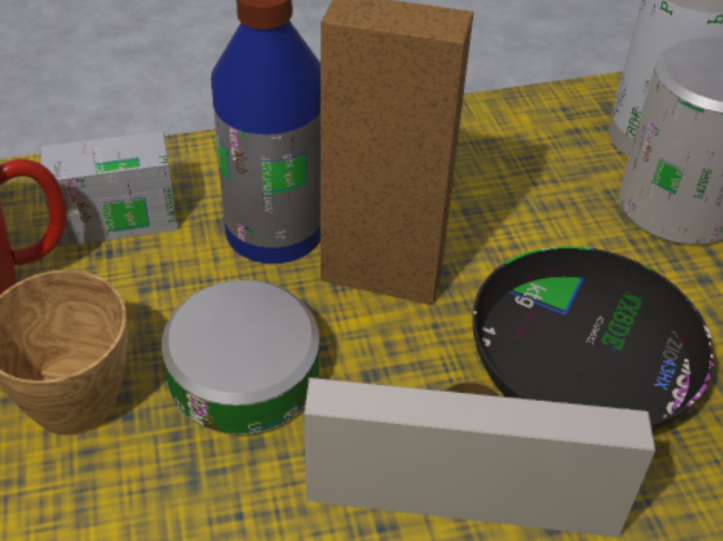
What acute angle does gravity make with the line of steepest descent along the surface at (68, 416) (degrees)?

about 14 degrees

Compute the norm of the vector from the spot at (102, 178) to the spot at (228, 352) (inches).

about 5.8 in

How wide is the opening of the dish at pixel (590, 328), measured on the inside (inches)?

about 4.8 in

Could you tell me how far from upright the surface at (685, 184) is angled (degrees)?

about 0 degrees

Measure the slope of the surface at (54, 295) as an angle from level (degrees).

about 83 degrees

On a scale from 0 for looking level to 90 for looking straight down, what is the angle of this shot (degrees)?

about 47 degrees

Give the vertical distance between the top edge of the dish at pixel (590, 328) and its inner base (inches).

about 0.7 in

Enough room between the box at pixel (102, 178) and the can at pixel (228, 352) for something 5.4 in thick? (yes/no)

no

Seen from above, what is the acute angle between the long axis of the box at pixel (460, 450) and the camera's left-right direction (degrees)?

about 4 degrees

